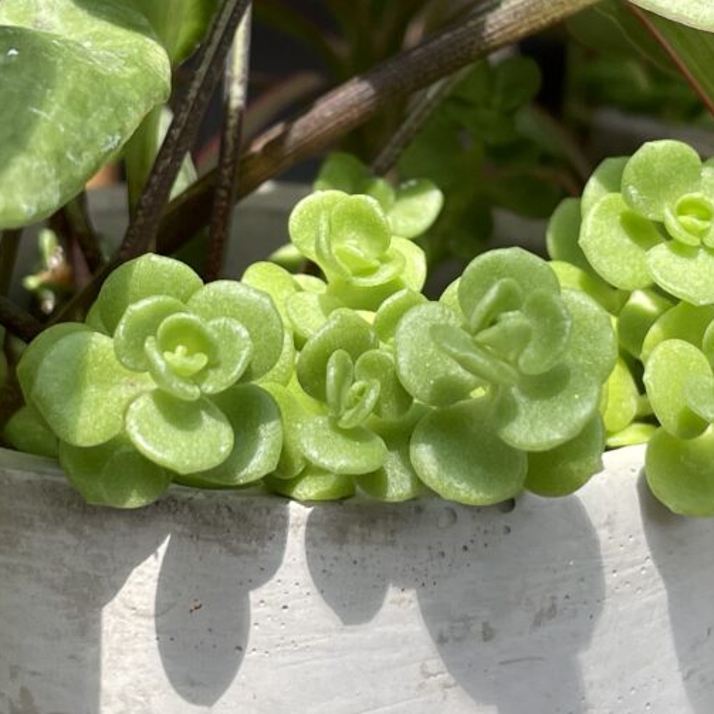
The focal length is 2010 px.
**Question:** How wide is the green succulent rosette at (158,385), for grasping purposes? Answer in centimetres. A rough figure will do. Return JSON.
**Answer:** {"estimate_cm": 3}

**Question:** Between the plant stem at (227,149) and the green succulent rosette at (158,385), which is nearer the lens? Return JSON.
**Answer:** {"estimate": "green succulent rosette"}

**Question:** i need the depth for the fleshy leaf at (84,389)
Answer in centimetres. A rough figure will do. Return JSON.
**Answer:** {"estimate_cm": 24}

